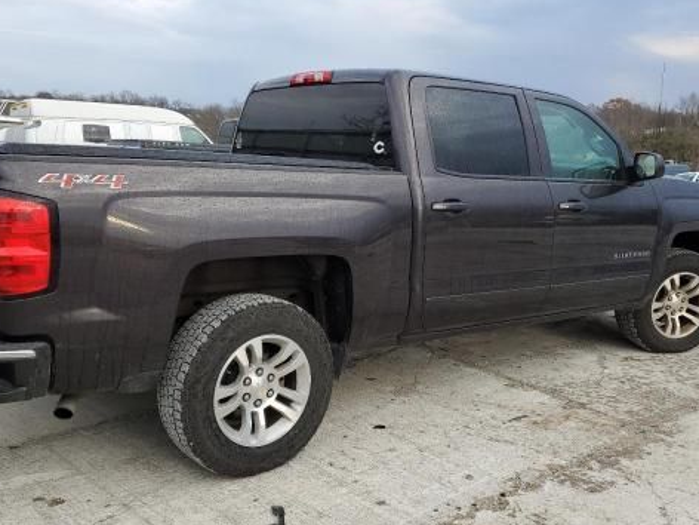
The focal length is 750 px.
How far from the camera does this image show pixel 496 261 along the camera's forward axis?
164 inches

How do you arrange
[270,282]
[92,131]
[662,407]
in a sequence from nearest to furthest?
1. [270,282]
2. [662,407]
3. [92,131]

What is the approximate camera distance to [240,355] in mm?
3184

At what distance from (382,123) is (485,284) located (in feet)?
3.38

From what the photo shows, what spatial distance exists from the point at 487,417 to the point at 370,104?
180 centimetres

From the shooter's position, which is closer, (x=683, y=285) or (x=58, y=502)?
(x=58, y=502)

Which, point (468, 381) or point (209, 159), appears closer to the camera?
point (209, 159)

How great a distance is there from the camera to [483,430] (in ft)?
12.9

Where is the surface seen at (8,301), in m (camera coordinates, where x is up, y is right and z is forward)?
(-0.14, -1.23, 2.68)

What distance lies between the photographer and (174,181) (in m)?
2.94

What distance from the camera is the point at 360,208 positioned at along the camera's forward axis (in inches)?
139

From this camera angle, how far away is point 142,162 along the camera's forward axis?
2.89 metres

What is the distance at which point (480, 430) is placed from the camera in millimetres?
3935

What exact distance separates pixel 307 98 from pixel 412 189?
1.01m

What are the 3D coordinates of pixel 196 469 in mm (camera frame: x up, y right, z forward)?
(-949, -704, 3414)

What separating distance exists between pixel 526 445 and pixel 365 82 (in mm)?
2050

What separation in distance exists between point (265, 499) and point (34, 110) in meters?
13.6

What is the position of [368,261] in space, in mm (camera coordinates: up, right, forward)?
(3, 87, 3578)

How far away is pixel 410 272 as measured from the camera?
3783mm

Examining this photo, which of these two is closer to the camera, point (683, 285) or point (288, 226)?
point (288, 226)

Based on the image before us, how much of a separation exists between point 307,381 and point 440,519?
0.84 meters

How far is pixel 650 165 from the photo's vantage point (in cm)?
489

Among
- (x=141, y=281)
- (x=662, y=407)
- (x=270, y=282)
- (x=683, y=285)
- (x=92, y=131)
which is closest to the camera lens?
(x=141, y=281)
